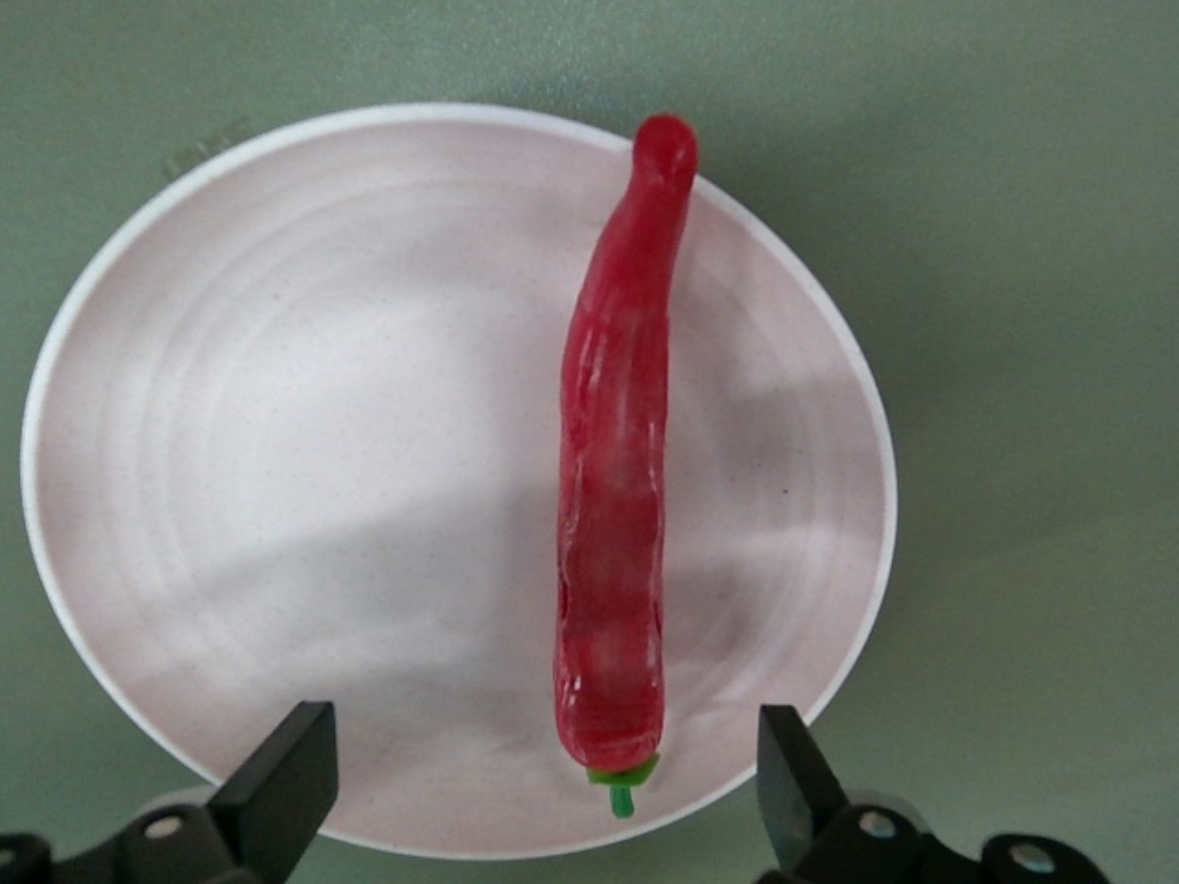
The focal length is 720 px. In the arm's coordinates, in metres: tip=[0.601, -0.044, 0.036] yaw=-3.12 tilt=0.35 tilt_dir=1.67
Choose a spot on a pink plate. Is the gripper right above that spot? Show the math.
Pink plate: at (279, 461)
Going straight down, the gripper lands at: (551, 688)
Error right in the image ≈ -0.067 m
Error up in the image ≈ 0.048 m
Image right, in the arm's axes = (cos(yaw), sin(yaw)) = (cos(-3.12), sin(-3.12)) = (-1.000, -0.022)
Image up, in the arm's axes = (-sin(yaw), cos(yaw)) = (0.022, -1.000)
Move = error right · image right + error up · image up = -0.067 · (-1.000, -0.022) + 0.048 · (0.022, -1.000) = (0.068, -0.047) m
Target = tip + move = (0.601, -0.044) + (0.068, -0.047) = (0.669, -0.091) m
Distance to move = √(0.068² + (-0.047)²) = 0.083 m
Lined up (within 0.02 m)? 0.083 ≥ 0.02, so no
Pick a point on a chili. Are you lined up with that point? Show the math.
Chili: at (619, 461)
Going straight down, the gripper lands at: (551, 688)
Error right in the image ≈ 0.017 m
Error up in the image ≈ 0.059 m
Image right, in the arm's axes = (cos(yaw), sin(yaw)) = (cos(-3.12), sin(-3.12)) = (-1.000, -0.022)
Image up, in the arm's axes = (-sin(yaw), cos(yaw)) = (0.022, -1.000)
Move = error right · image right + error up · image up = 0.017 · (-1.000, -0.022) + 0.059 · (0.022, -1.000) = (-0.016, -0.059) m
Target = tip + move = (0.601, -0.044) + (-0.016, -0.059) = (0.585, -0.103) m
Distance to move = √((-0.016)² + (-0.059)²) = 0.061 m
Lined up (within 0.02 m)? 0.061 ≥ 0.02, so no
